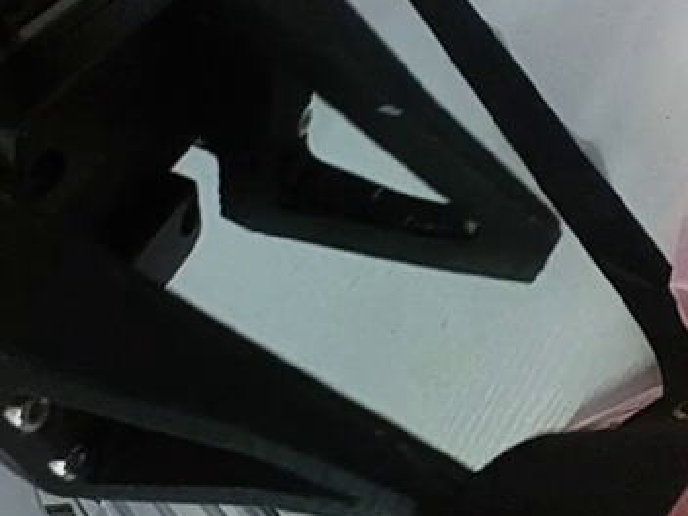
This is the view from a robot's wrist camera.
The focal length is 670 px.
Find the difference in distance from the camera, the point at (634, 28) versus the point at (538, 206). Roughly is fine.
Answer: approx. 15 centimetres
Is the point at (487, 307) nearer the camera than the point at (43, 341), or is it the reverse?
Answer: the point at (43, 341)
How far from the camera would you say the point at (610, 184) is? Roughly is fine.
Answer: approx. 27 centimetres
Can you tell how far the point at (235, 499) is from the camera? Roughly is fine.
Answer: approx. 11 centimetres
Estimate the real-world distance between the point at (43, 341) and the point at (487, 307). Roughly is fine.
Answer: approx. 24 centimetres
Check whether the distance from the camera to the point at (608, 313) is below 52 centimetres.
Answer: yes
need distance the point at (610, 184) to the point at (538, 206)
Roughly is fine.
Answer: approx. 17 centimetres
